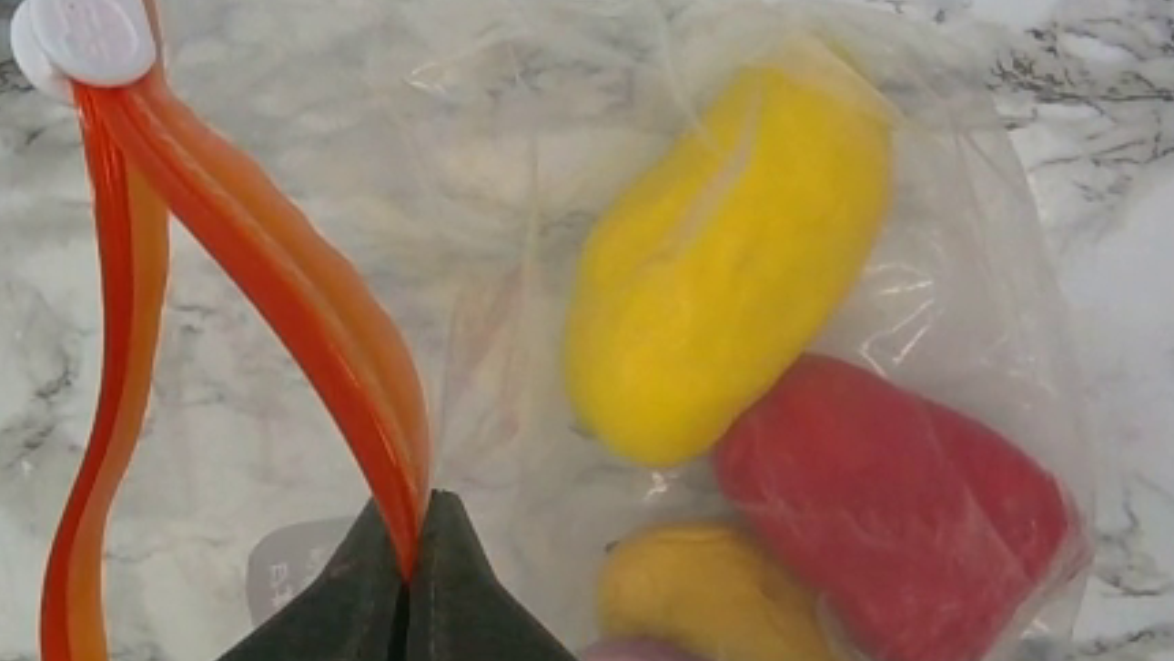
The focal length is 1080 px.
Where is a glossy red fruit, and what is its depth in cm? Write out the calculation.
Position in the image: (907, 512)
Opposite edges: (779, 382), (1012, 621)
Apparent size = sqrt((1012 - 779)^2 + (621 - 382)^2) = 334 px
True size ≈ 8.2 cm
Depth = focal length * true size / apparent size = 1080 * 8.2 / 334 = 26.5 cm
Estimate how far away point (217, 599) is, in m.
0.36
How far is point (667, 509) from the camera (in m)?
0.31
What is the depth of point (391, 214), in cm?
34.0
